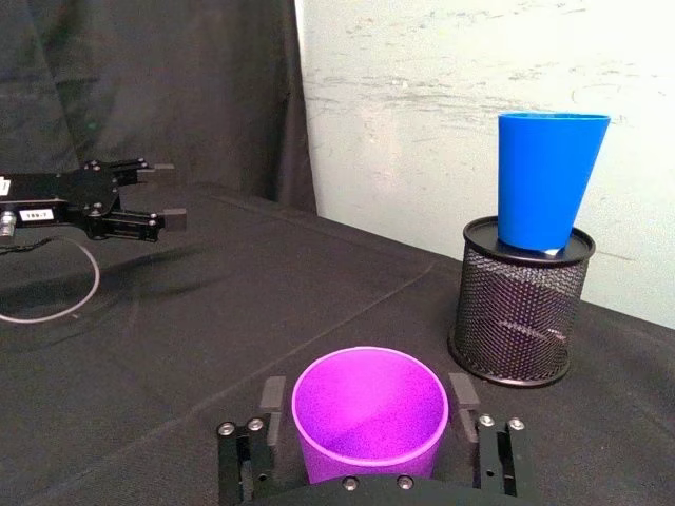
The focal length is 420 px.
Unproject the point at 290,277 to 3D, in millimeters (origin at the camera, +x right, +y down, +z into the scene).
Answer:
(-50, 26, 452)

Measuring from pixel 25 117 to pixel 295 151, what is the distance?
0.53 meters

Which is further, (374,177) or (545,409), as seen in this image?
(374,177)

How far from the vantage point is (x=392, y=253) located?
50.7cm

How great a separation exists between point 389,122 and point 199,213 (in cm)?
42.2

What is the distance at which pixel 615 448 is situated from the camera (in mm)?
236

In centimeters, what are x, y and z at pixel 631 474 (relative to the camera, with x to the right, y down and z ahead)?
(15.8, 11.9, 22.0)

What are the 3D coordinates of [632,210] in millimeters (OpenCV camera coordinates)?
(409, -60, 570)

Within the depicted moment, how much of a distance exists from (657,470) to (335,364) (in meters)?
0.20

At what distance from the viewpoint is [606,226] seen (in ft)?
1.97

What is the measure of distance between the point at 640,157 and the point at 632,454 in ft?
1.51

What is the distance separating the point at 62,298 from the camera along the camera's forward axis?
0.41m

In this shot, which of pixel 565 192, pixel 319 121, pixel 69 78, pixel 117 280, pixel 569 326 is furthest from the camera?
pixel 319 121

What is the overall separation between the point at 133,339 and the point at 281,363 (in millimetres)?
132

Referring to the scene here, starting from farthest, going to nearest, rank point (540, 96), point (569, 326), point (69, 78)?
point (69, 78) > point (540, 96) > point (569, 326)

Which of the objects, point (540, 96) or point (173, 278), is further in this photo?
point (540, 96)

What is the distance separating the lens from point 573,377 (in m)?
0.29

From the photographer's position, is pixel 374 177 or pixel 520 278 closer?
pixel 520 278

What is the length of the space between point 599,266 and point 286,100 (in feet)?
2.36

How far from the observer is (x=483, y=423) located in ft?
0.46

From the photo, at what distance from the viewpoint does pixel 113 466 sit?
234 millimetres

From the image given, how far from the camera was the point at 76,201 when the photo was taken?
0.33 meters

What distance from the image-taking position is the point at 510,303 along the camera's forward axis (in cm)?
26.7
